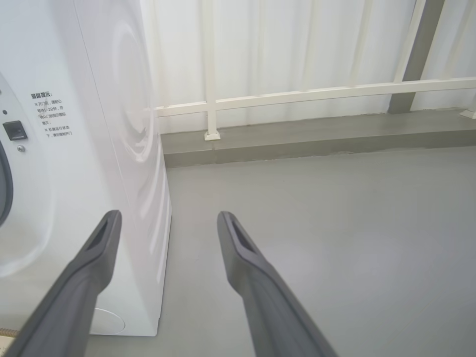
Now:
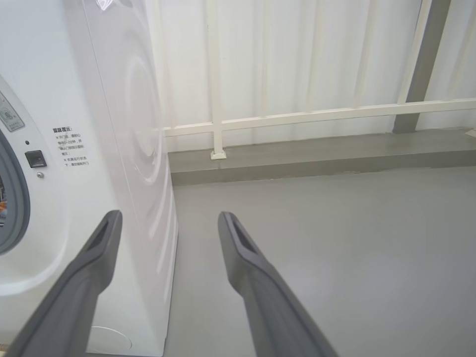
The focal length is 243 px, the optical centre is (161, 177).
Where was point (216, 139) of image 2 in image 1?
[210, 119]
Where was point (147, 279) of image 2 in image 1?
[139, 258]
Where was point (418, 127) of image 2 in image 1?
[413, 107]
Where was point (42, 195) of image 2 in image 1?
[25, 171]
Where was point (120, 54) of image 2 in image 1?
[106, 16]
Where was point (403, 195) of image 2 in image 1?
[397, 175]
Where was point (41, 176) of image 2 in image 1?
[22, 149]
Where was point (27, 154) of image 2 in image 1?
[5, 125]
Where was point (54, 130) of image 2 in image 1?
[33, 96]
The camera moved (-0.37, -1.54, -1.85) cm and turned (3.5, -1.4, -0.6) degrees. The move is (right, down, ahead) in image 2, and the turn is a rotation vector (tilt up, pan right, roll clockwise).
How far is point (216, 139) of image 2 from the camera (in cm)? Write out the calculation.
In image 1: (210, 119)
Lens distortion: small
With the camera's turn undone = (210, 119) rotated by (-3.5, 1.4, 0.6) degrees = (216, 135)
Parallax in y = 135 − 139 = -4 px, too small to triangulate
Depth ≈ 105.0 cm
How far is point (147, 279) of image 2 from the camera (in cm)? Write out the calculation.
In image 1: (139, 258)
Lens distortion: small
With the camera's turn undone = (139, 258) rotated by (-3.5, 1.4, 0.6) degrees = (144, 274)
Parallax in y = 274 − 279 = -5 px, too small to triangulate
Depth ≈ 40.6 cm
